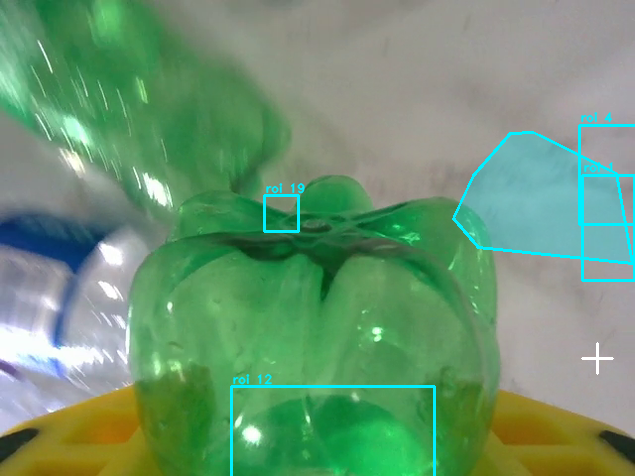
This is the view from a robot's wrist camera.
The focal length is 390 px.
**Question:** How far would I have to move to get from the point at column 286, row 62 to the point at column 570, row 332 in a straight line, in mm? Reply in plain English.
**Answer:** The distance of the point at column 286, row 62 from the point at column 570, row 332 is about 183 mm.

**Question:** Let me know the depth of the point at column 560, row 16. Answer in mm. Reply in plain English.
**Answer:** Seen from the camera, the point at column 560, row 16 lies at a depth of 171 mm.

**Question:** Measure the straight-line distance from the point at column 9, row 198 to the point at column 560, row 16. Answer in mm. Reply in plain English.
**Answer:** The direct distance between the point at column 9, row 198 and the point at column 560, row 16 works out to 256 mm.

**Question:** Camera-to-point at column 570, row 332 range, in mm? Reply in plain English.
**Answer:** The distance between the lens and the point at column 570, row 332 is 187 mm.

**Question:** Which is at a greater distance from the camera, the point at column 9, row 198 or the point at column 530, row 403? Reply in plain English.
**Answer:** Between the point at column 9, row 198 and the point at column 530, row 403, the object deeper in the scene is the point at column 9, row 198.

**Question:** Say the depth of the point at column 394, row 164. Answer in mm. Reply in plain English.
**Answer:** Along the camera's viewing axis, the point at column 394, row 164 is 175 mm out.

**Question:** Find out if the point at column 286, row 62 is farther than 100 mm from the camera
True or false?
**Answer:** True.

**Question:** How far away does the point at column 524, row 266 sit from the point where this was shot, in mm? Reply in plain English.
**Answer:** From the viewpoint of this photo, the point at column 524, row 266 is 182 mm away.

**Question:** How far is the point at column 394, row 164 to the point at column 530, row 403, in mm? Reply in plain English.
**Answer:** In the real scene, the point at column 394, row 164 and the point at column 530, row 403 are separated by 121 mm, point to point.

